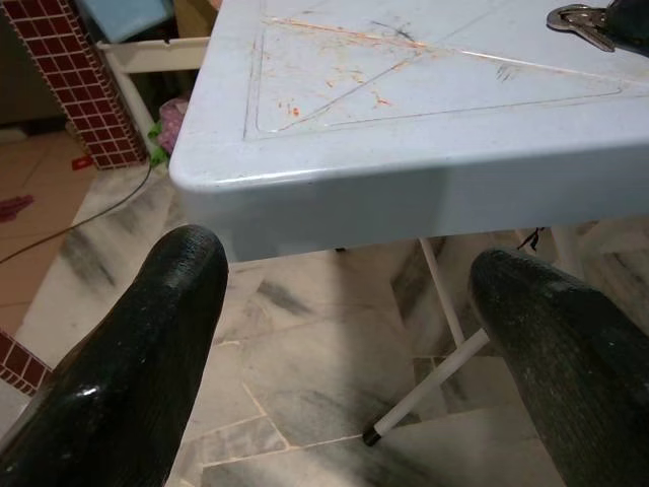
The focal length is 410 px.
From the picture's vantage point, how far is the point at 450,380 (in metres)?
0.86

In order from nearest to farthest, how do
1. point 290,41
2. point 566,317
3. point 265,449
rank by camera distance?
point 566,317, point 290,41, point 265,449

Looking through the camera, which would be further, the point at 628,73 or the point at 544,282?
the point at 628,73

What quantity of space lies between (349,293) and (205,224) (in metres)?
0.87

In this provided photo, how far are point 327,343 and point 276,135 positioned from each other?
807 millimetres

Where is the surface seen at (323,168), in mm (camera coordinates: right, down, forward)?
(-2, -29, 160)

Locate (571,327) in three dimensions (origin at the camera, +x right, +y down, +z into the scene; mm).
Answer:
(40, 14, 68)

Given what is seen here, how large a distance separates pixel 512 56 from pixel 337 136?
4.43 inches

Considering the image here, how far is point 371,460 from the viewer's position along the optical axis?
775 mm

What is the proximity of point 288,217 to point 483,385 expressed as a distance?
0.82 meters

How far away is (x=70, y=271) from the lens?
115.6 cm

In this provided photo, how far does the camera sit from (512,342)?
0.274 ft

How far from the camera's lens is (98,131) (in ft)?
4.51

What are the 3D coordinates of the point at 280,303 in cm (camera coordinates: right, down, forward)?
(-12.3, 14.8, 102.0)

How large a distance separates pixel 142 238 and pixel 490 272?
128.4cm

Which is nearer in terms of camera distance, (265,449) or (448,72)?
(448,72)

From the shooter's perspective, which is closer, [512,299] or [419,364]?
[512,299]

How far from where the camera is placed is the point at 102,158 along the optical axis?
4.749 feet

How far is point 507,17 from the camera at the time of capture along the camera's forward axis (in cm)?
24.8

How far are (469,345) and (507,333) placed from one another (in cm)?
71.0

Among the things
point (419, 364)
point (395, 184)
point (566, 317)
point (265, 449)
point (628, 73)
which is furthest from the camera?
point (419, 364)

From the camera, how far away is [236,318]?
1.00 meters

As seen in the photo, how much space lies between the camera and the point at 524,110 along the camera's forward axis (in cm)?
17.7
